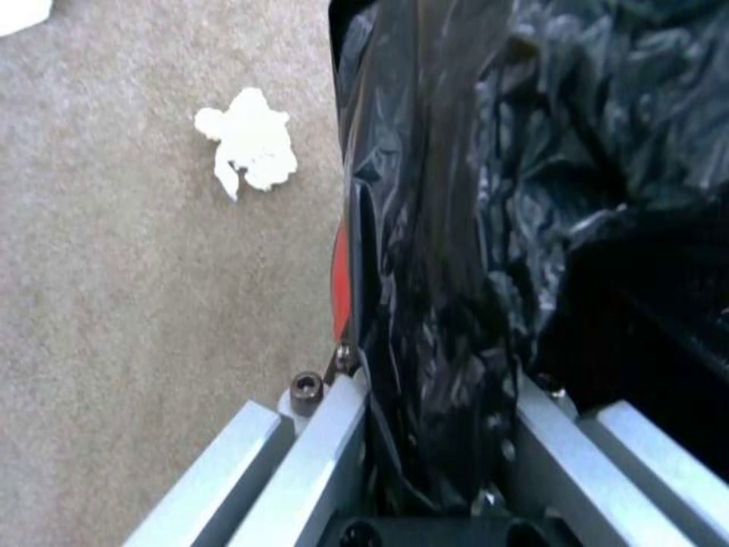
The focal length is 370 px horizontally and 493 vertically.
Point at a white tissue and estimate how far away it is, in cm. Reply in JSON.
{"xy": [251, 134], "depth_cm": 35.4}
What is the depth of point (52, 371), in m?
0.273
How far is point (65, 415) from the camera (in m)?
0.270
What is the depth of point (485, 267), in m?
0.087
